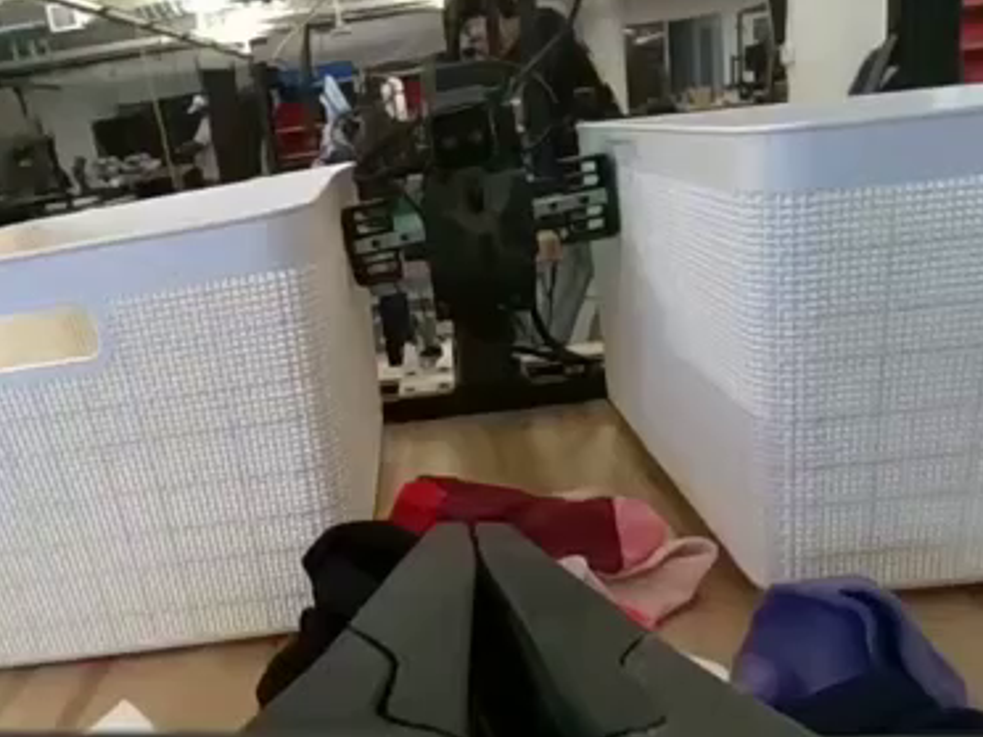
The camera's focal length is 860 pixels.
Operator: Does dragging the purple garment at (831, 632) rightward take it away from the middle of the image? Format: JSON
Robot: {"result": "yes"}
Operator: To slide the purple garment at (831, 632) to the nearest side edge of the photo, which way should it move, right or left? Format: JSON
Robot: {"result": "right"}
